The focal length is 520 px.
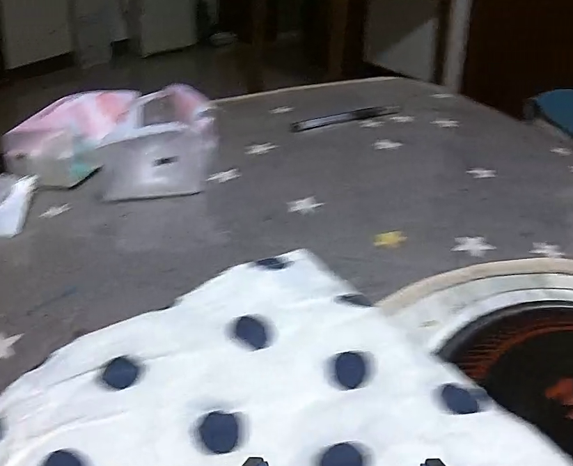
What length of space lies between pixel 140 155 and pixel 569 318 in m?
0.332

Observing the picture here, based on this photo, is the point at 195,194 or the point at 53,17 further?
the point at 53,17

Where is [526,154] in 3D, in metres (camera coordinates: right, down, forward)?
(0.251, -0.093, 0.512)

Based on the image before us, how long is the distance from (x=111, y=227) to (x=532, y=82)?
8.158ft

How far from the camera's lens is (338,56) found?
235.2 centimetres

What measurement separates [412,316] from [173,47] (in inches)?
190.21

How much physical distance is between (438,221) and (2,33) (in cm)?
505.0

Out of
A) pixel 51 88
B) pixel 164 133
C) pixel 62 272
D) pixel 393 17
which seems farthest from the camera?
pixel 51 88

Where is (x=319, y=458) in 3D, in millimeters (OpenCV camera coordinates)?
(11, 78, 169)

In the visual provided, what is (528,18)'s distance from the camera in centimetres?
224.3

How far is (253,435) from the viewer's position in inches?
7.03

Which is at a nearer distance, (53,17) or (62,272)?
(62,272)

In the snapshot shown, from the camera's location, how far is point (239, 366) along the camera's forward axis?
207 millimetres

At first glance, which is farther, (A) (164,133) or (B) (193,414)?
(A) (164,133)

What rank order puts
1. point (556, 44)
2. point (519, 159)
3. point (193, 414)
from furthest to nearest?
point (556, 44) > point (519, 159) > point (193, 414)

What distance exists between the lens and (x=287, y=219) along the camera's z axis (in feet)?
1.251

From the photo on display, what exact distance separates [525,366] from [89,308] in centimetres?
25.7

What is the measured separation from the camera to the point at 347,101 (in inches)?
25.41

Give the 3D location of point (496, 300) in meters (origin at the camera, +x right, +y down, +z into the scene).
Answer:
(0.130, 0.039, 0.302)

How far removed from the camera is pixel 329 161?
474mm

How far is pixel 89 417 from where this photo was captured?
0.177 m

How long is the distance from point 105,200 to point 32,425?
0.273 metres

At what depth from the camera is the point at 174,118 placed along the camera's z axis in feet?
1.392
